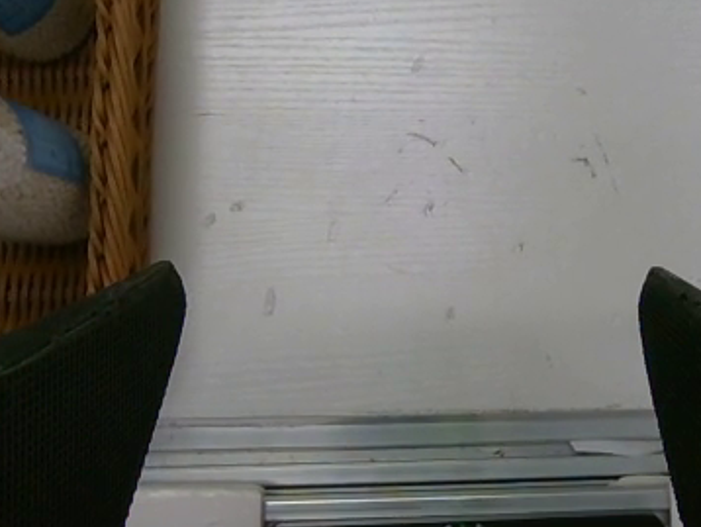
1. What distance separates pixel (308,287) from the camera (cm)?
40.0
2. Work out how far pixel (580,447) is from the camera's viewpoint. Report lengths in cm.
38.9
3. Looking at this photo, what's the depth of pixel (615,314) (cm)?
38.6
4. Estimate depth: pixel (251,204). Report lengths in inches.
15.9
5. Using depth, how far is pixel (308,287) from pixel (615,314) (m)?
0.159
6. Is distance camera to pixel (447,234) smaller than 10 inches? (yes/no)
No
